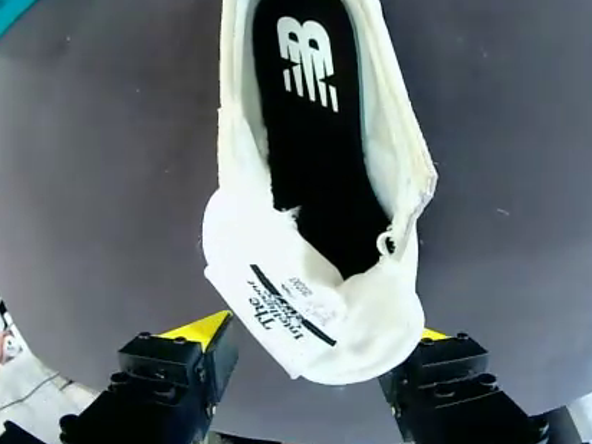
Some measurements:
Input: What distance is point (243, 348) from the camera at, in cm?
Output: Around 29.4 cm.
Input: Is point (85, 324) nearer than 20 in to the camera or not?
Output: Yes.
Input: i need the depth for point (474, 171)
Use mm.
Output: Around 194 mm.
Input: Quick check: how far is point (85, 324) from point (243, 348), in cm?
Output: Around 26.0 cm.
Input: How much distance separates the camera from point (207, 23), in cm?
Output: Around 18.6 cm.
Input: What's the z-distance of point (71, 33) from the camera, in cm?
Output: Around 20.0 cm.
